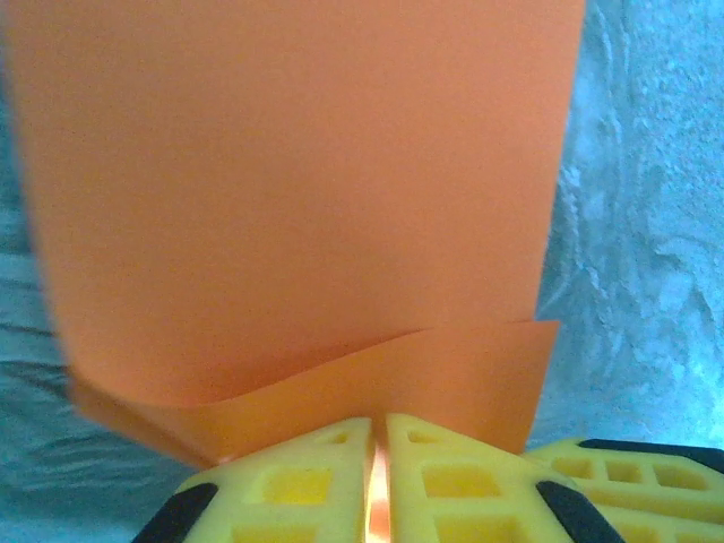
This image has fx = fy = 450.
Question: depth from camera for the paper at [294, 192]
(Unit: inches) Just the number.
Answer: 2.7

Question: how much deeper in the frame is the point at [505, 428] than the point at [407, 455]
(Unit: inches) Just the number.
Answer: 1.9

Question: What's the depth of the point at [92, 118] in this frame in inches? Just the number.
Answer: 2.1

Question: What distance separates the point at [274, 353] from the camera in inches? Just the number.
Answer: 2.9

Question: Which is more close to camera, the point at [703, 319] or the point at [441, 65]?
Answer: point at [441, 65]

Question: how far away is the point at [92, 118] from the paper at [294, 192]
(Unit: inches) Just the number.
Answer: 1.1

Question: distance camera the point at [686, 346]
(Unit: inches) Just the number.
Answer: 7.0

